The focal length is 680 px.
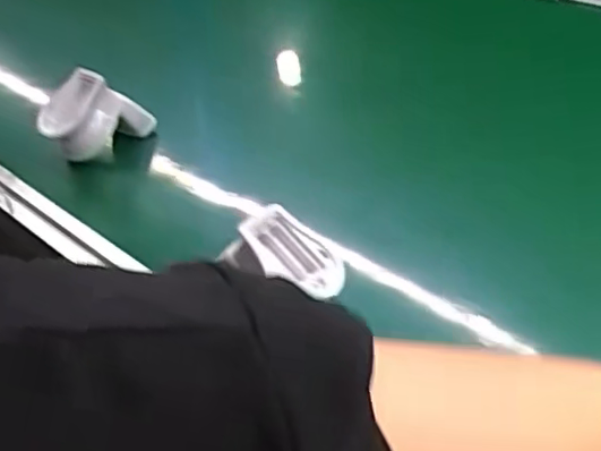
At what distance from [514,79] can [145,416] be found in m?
1.238

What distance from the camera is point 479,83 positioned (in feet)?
4.505

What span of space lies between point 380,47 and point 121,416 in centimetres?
138.7

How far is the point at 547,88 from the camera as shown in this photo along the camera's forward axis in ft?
3.980

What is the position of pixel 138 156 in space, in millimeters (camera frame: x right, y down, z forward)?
(-196, -83, 843)

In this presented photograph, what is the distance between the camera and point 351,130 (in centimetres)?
189.3

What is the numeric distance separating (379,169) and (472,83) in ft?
2.084

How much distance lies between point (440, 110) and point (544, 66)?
1.352ft

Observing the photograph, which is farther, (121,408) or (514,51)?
(514,51)

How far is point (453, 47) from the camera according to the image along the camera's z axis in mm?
1339

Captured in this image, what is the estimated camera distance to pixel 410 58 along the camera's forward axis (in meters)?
1.481

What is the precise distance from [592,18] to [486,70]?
1.001 ft

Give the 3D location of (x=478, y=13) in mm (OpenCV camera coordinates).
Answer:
(317, -379, 1205)

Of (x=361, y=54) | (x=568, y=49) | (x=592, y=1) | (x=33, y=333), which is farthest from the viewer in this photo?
(x=361, y=54)

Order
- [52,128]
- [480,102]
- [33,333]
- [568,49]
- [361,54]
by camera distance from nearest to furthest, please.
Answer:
1. [33,333]
2. [52,128]
3. [568,49]
4. [480,102]
5. [361,54]

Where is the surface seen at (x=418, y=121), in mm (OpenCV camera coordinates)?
(298, -262, 1716)

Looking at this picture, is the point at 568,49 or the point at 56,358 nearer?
the point at 56,358

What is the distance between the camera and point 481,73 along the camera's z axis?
52.78 inches

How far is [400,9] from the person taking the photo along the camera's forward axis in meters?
1.309

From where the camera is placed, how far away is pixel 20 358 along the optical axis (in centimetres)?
16.1

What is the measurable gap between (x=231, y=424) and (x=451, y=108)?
147.3 cm

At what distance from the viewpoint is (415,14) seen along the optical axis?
4.263 ft

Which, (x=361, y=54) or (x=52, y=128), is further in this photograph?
(x=361, y=54)
